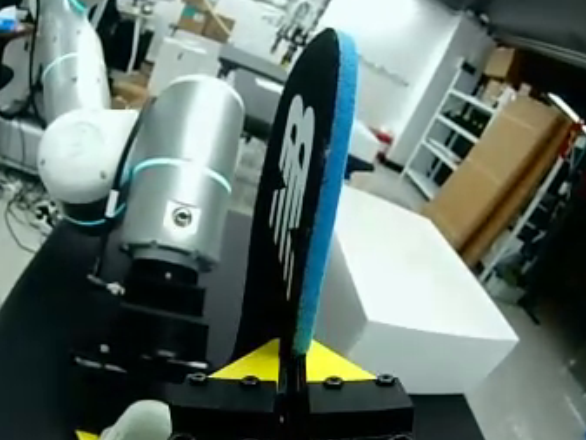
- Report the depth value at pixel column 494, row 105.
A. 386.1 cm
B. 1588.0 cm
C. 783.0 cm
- A.
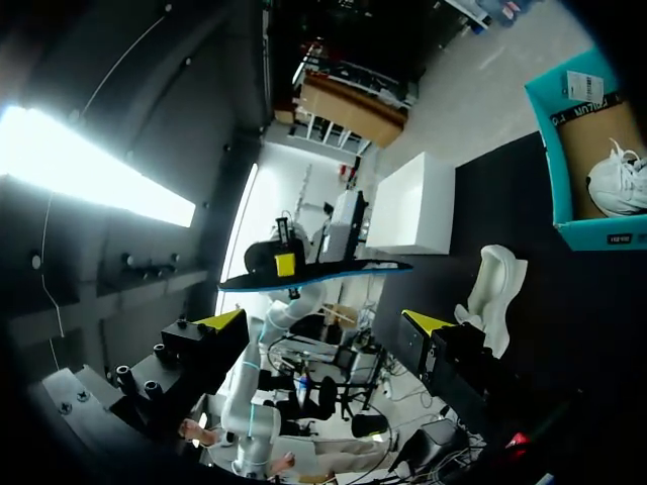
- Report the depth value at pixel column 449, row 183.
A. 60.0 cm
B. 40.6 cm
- A.
